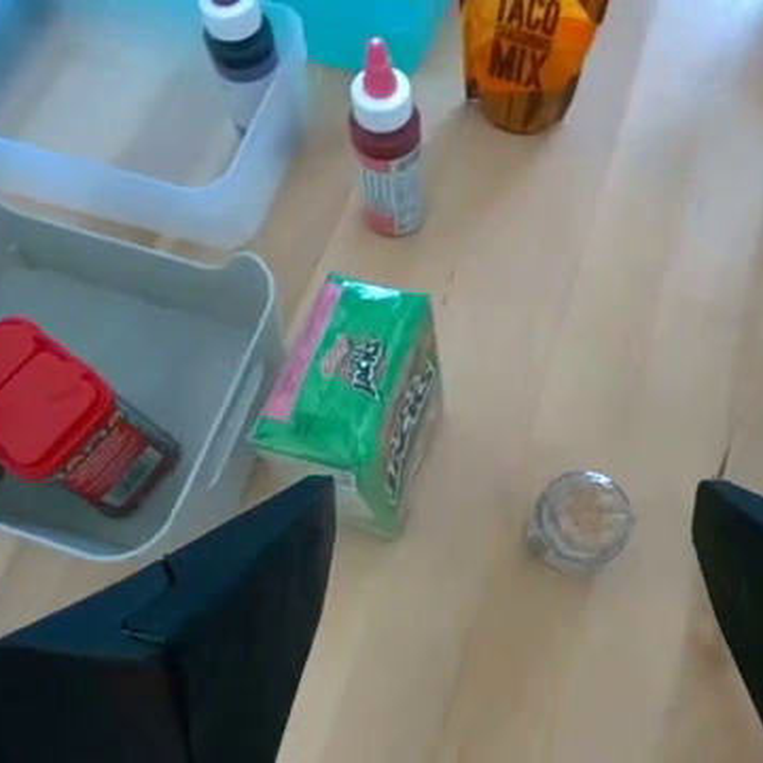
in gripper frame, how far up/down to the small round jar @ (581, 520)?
0.091 metres down
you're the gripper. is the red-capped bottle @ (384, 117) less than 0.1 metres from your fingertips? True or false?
false
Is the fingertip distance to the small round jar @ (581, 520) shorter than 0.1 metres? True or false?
false
